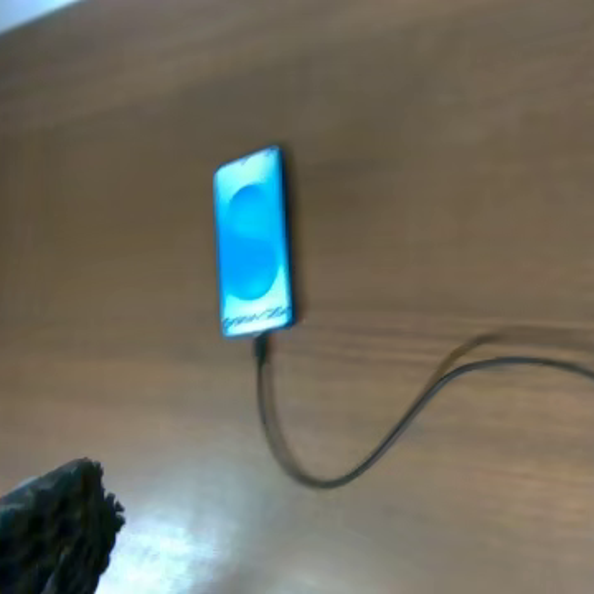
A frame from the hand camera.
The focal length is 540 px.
Q1. How far sideways must you move the gripper to be aligned with the phone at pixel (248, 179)?
A1. left by 10.7 centimeters

Q2. How far to go forward till I'm level with the phone?
A2. 40.2 centimeters

